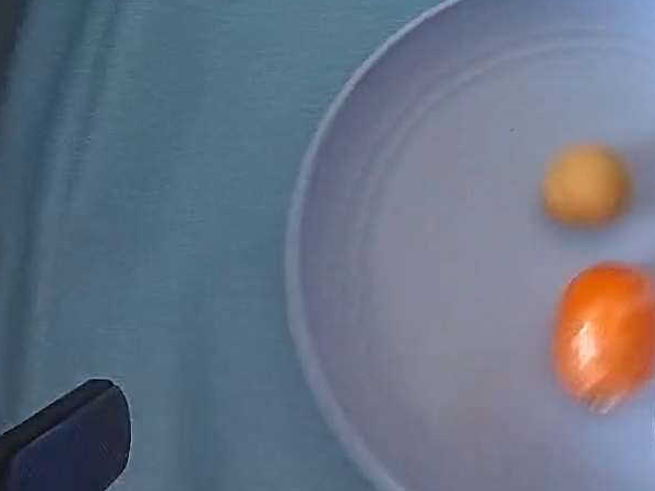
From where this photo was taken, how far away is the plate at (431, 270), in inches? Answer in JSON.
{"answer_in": 9.9}
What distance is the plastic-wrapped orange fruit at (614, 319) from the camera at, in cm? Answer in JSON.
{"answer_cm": 22.2}
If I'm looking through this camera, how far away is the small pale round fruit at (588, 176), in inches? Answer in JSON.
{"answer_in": 9.8}
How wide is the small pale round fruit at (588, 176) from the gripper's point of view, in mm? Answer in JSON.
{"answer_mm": 28}
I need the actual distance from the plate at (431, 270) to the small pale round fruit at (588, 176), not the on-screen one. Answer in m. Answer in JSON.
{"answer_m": 0.057}
